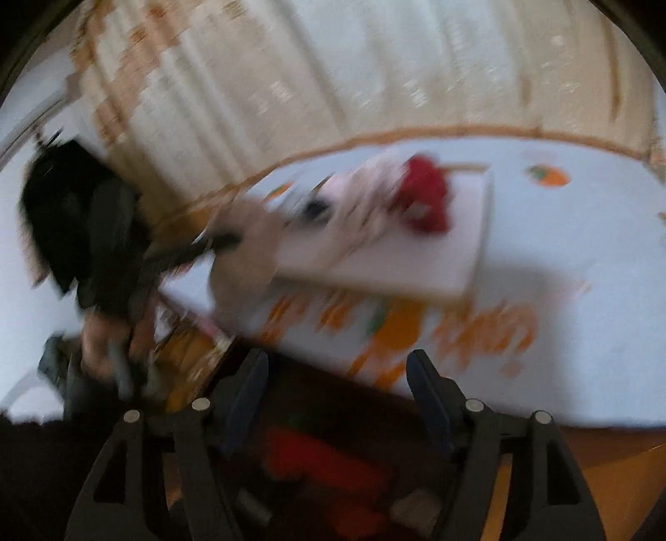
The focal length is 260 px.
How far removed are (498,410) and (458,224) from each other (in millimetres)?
223

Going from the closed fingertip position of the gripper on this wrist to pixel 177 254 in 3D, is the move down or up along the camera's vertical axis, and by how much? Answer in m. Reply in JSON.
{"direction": "up", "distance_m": 0.064}

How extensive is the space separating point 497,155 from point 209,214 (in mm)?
1298

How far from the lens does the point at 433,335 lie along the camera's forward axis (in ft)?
0.671

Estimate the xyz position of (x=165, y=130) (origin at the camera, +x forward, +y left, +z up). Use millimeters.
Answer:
(815, 788, 721)

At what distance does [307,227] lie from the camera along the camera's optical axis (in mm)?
421

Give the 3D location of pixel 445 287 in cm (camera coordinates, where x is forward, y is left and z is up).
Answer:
(23.1, -10.5, -0.1)

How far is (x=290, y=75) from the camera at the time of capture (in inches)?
20.15

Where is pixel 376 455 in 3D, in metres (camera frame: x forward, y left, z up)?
(0.279, -0.052, -0.220)

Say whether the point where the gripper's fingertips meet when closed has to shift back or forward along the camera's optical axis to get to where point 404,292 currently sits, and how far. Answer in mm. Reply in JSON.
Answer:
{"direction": "forward", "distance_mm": 119}

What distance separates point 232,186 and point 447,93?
0.872m

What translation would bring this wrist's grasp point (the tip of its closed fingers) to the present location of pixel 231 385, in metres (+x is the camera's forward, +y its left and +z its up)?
(-0.045, 0.040, 0.000)

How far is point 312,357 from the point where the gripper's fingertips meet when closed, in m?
0.115

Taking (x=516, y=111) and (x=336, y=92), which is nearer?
(x=516, y=111)

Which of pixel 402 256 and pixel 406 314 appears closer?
pixel 406 314

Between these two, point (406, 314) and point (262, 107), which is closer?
point (406, 314)

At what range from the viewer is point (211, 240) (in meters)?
0.228

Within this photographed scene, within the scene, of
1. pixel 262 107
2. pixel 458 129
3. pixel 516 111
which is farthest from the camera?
pixel 262 107

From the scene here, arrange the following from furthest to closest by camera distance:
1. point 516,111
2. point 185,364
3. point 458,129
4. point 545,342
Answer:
point 185,364 → point 458,129 → point 516,111 → point 545,342

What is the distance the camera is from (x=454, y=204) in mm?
315

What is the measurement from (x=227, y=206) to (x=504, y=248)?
0.307m

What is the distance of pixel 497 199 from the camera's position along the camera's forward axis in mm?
289

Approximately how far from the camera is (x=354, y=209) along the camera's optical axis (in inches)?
12.64

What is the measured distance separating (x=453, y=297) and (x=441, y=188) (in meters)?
0.158

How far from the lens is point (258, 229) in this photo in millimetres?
273

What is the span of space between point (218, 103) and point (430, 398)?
0.995 metres

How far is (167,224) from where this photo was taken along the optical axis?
1383 millimetres
